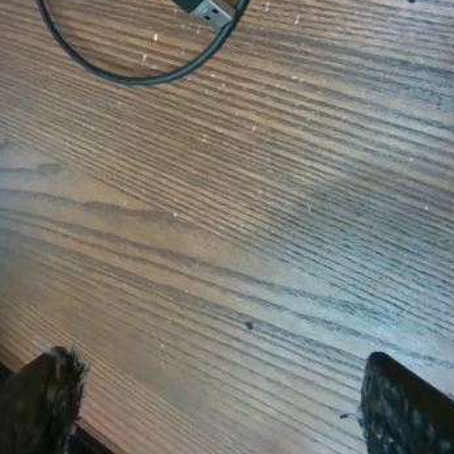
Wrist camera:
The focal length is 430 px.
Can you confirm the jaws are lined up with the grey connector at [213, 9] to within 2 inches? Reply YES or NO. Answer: NO
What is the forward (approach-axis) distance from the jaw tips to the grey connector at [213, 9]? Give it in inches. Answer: About 4.1 inches
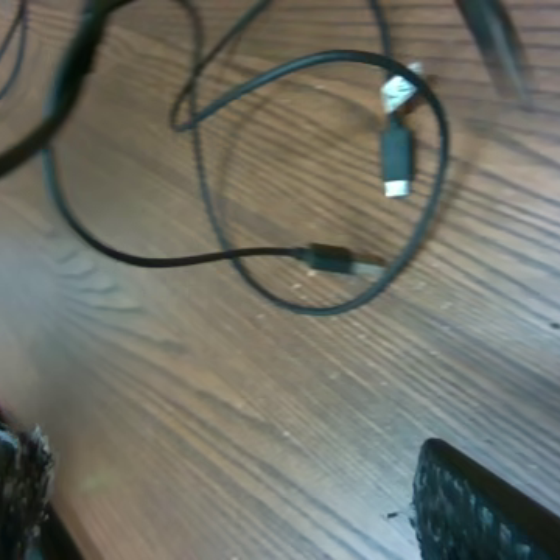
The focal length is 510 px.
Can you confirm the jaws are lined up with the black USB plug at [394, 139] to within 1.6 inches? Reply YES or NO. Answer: NO
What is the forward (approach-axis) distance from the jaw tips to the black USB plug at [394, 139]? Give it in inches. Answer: About 5.5 inches
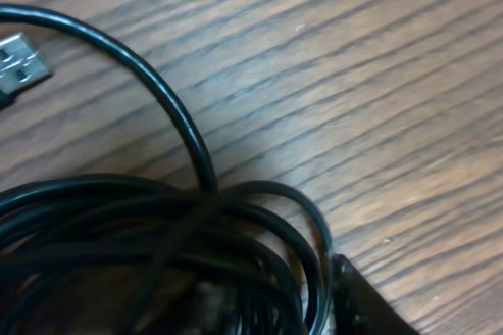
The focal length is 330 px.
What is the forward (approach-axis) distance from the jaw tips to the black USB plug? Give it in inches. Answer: About 0.9 inches
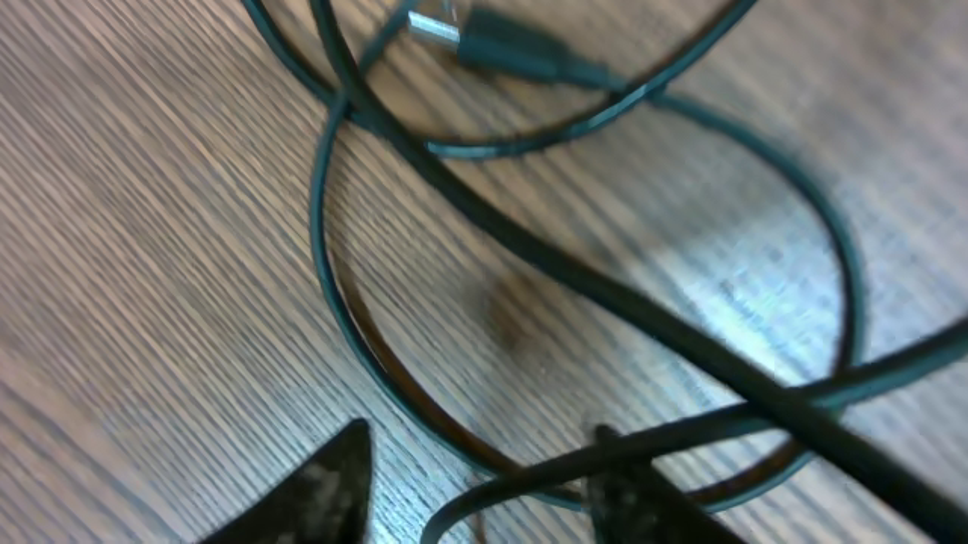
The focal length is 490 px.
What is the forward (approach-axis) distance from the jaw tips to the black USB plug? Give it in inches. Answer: About 2.5 inches
